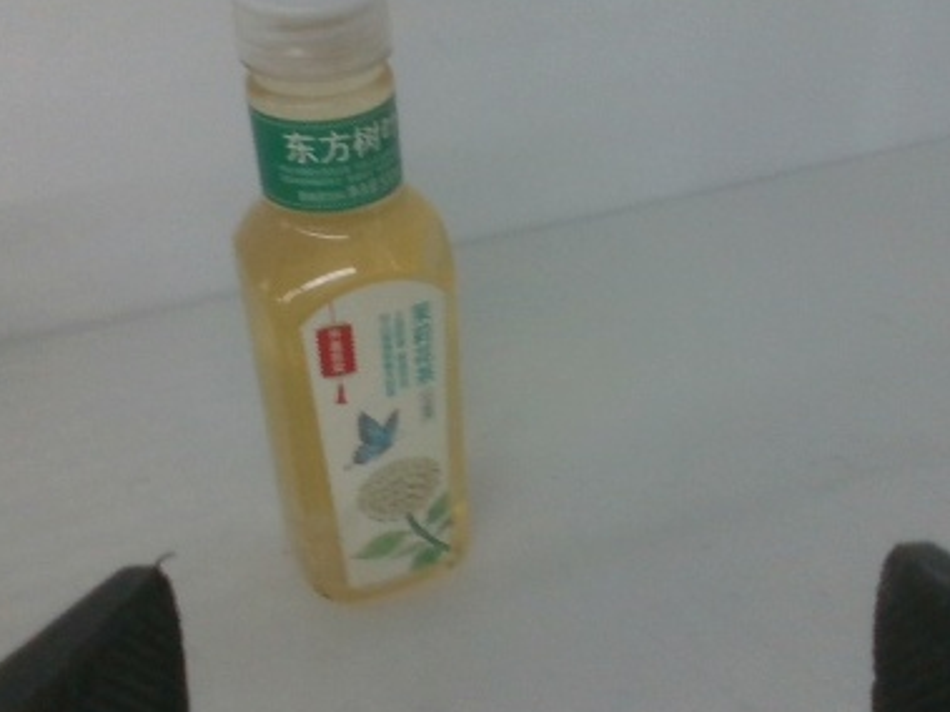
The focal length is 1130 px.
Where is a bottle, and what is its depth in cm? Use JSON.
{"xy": [344, 249], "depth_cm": 31.9}
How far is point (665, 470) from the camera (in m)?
0.443
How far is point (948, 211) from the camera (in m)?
0.588
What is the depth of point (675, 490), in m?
0.434
